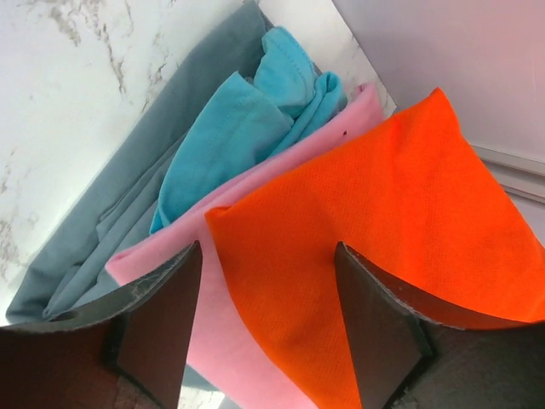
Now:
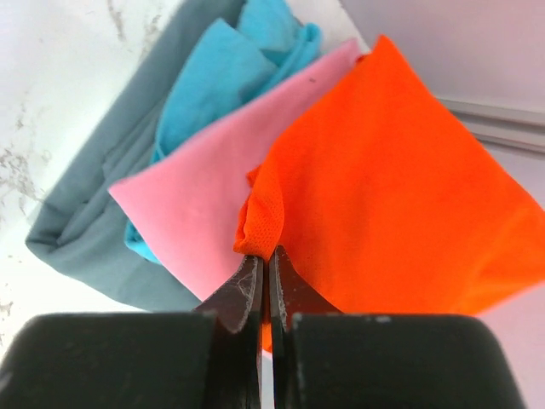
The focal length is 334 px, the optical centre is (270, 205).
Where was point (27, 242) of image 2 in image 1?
[8, 315]
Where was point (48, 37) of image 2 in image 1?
[40, 92]
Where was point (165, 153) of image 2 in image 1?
[168, 217]
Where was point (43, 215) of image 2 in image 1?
[28, 281]
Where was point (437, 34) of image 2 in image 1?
[460, 84]
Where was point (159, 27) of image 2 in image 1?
[164, 77]
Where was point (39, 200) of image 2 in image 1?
[23, 265]
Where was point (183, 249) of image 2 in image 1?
hidden
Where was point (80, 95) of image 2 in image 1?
[74, 152]
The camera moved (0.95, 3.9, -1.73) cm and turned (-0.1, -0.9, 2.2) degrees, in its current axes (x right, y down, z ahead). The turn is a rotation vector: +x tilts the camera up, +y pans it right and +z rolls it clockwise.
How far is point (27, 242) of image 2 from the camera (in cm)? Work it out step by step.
Same point in image 1: (8, 315)
Lens distortion: small
Without the rotation = (8, 315) rotated by (0.1, 0.9, -2.2) degrees = (21, 323)
Disparity in y = 323 − 242 = 81 px
Pixels from centre = 323 − 205 = 118 px
Depth = (focal length × move down − pixels from centre × move ahead) / disparity = (334 × 3.9 − 118 × (-1.73)) / 81 = (1302.6 − (-204.14)) / 81 = 1506.74 / 81 = 18.6 cm
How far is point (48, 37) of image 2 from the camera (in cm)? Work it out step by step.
Same point in image 1: (40, 92)
Lens distortion: small
Without the rotation = (40, 92) rotated by (0.1, 0.9, -2.2) degrees = (43, 101)
Disparity in y = 101 − 37 = 64 px
Pixels from centre = 101 − 205 = -104 px
Depth = (focal length × move down − pixels from centre × move ahead) / disparity = (334 × 3.9 − (-104) × (-1.73)) / 64 = (1302.6 − 179.92) / 64 = 1122.68 / 64 = 17.5 cm
